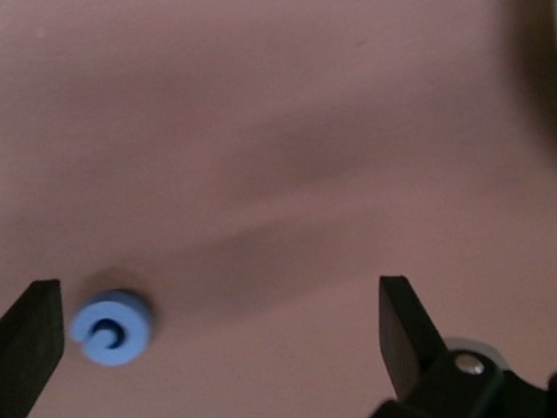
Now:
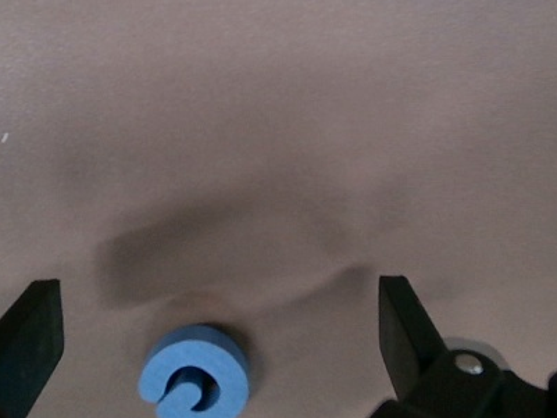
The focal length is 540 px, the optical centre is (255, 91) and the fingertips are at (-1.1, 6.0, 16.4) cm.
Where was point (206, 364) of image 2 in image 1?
[119, 317]
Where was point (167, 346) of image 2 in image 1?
[92, 304]
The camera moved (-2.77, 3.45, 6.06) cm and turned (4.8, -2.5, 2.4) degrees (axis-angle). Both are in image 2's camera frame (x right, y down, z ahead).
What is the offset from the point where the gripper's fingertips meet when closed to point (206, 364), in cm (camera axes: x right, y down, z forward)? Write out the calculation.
Match in image 1: (119, 317)
Lens distortion: small
Corrected for the turn = (119, 317) rotated by (-4.8, 2.5, -2.4) degrees = (150, 375)
Shift in x = 150 − 206 = -56 px
Pixels from centre = 150 − 255 = -105 px
Depth = (focal length × move right − pixels from centre × move ahead) ÷ shift = (540 × (-2.77) − (-105) × 6.06) ÷ (-56) = (-1495.8 − (-636.3)) ÷ (-56) = -859.5 ÷ (-56) = 15.3 cm
Right of the camera = (x − centre x) × depth ÷ focal length = (206 − 255) × 15.3 ÷ 540 = -1.4 cm
Down from the camera = (y − centre y) × depth ÷ focal length = (364 − 91) × 15.3 ÷ 540 = 7.7 cm
Offset = (right, down, depth) − fingertips = (-1.4, 7.7, 15.3) − (-1.1, 6.0, 16.4) = (-0.3, 1.7, -1.1) cm
Would closing now pinch that exact spot? maybe
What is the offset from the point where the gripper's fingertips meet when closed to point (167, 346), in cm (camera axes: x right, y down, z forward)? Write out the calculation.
Match in image 1: (92, 304)
Lens distortion: small
Corrected for the turn = (92, 304) rotated by (-4.8, 2.5, -2.4) degrees = (122, 362)
Shift in x = 122 − 167 = -45 px
Pixels from centre = 122 − 255 = -133 px
Depth = (focal length × move right − pixels from centre × move ahead) ÷ shift = (540 × (-2.77) − (-133) × 6.06) ÷ (-45) = (-1495.8 − (-805.98)) ÷ (-45) = -689.82 ÷ (-45) = 15.3 cm
Right of the camera = (x − centre x) × depth ÷ focal length = (167 − 255) × 15.3 ÷ 540 = -2.5 cm
Down from the camera = (y − centre y) × depth ÷ focal length = (346 − 91) × 15.3 ÷ 540 = 7.2 cm
Offset = (right, down, depth) − fingertips = (-2.5, 7.2, 15.3) − (-1.1, 6.0, 16.4) = (-1.4, 1.2, -1.1) cm
Would closing now pinch that exact spot? maybe
